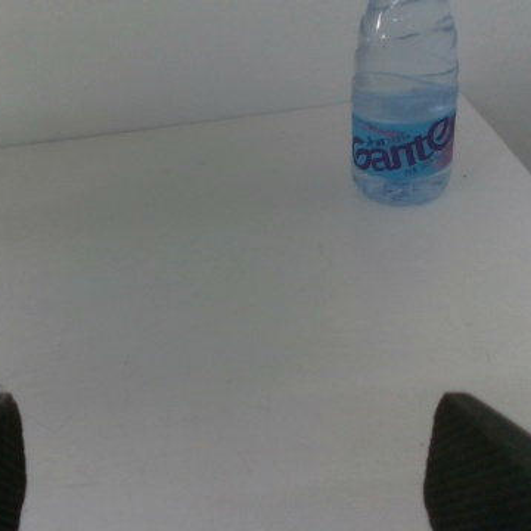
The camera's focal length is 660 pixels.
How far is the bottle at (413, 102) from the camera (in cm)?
40.4
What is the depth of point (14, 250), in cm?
47.2
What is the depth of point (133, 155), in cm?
57.7
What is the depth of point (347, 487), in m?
0.275
